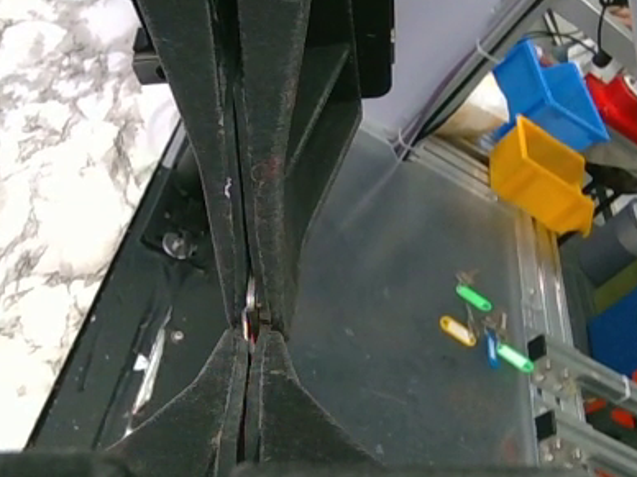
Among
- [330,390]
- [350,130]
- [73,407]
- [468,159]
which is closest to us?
[350,130]

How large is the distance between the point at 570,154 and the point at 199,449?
108.4 centimetres

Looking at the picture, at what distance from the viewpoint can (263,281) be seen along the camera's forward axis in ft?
0.477

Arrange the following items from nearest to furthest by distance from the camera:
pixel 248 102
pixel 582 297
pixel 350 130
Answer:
1. pixel 248 102
2. pixel 350 130
3. pixel 582 297

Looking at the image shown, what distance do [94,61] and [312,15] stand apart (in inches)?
24.50

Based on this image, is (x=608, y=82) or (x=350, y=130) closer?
(x=350, y=130)

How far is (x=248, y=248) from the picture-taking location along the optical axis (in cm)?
14.8

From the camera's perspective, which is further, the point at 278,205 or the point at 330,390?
the point at 330,390

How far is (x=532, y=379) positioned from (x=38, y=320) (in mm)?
574

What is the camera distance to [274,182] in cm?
14.2

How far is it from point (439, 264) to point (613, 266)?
211.0 centimetres

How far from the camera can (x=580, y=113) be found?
1108mm

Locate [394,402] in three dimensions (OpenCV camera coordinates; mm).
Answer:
(77, 168, 657)

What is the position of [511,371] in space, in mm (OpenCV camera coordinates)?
(232, 161, 784)

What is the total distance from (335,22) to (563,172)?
0.984m

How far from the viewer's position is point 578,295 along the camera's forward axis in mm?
2596

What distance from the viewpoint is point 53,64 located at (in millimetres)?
677

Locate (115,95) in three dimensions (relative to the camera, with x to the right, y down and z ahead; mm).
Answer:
(-223, -156, 699)

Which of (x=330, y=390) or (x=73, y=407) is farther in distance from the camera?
(x=330, y=390)

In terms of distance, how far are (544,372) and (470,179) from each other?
1.077 ft

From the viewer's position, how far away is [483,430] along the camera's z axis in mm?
701

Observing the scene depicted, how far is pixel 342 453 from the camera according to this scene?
0.261ft

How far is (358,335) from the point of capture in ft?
2.246
